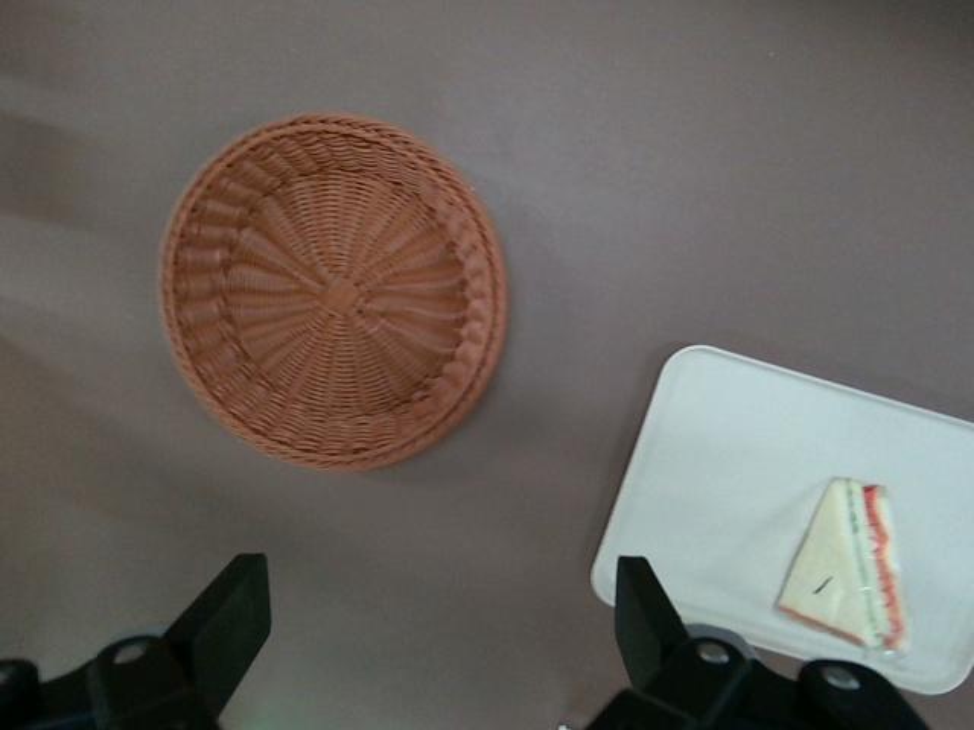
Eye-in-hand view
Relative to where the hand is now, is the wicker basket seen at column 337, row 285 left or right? left
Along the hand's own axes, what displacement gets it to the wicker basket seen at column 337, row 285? left: 122 mm, up: 69 mm and forward: 375 mm
